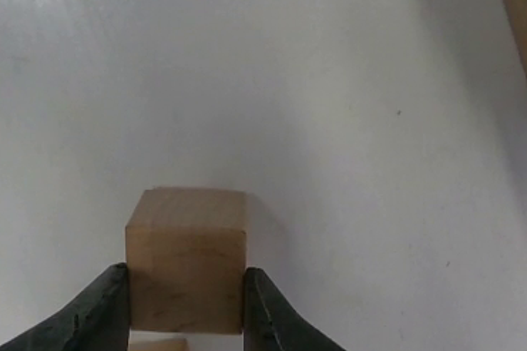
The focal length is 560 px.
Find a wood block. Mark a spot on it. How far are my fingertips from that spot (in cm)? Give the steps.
Where the fingertips would meet: pixel (186, 279), depth ≈ 14.9 cm
Wood block: pixel (184, 233), depth ≈ 13.9 cm
Forward = object depth - fingertip depth = 13.9 - 14.9 = -1.0 cm
Right of the fingertips ≈ 0.0 cm
Down from the fingertips ≈ -1.3 cm
Distance = √(forward² + right² + down²) = √((-1.0)² + 0.0² + (-1.3)²) = 1.6 cm
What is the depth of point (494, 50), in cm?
15.1
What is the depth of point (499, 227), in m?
0.17
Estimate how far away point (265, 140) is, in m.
0.16
